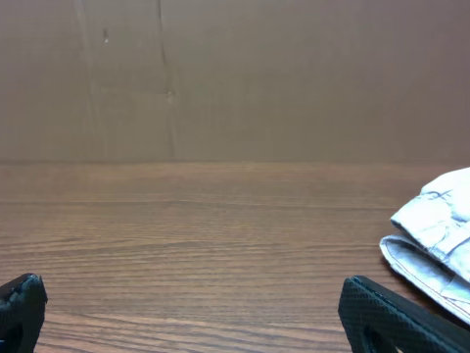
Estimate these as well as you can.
Query: I need to center on the white tag. Shift left or right?
Result: right
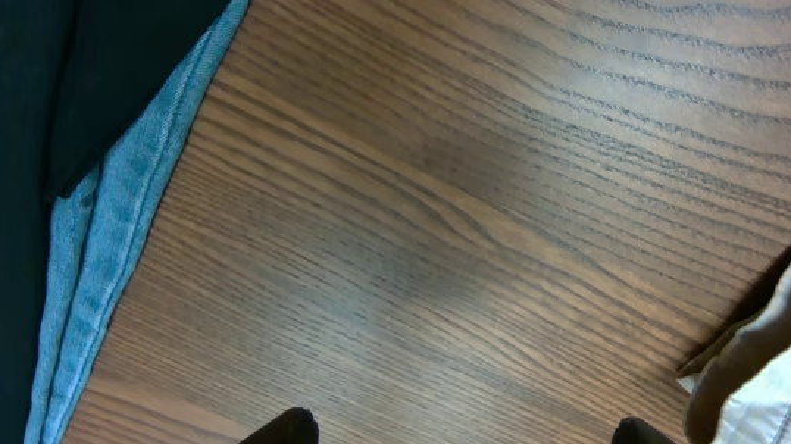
Query: I need to center on the black garment at column 88, row 52. Shift left or right?
Result: left
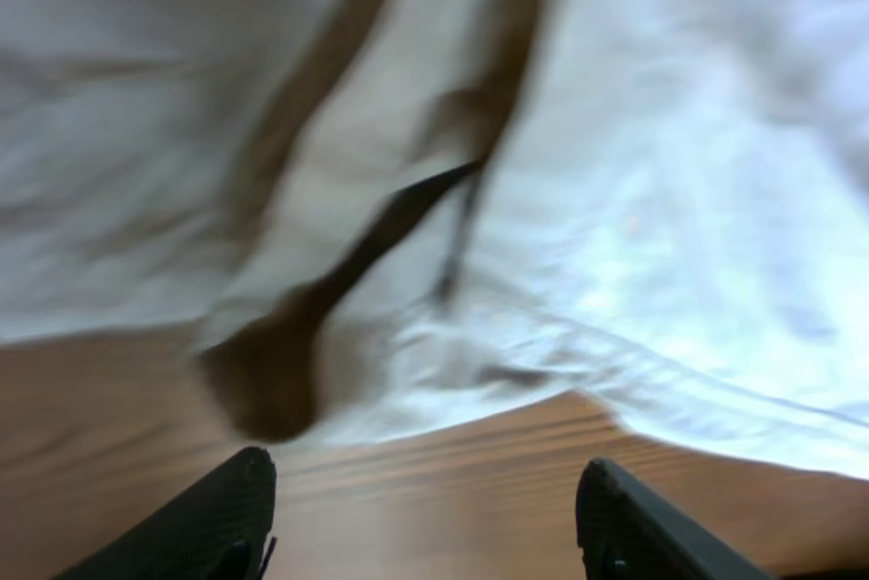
Query: I need to center on the pale fabric at column 707, row 271. Shift left or right?
Result: right
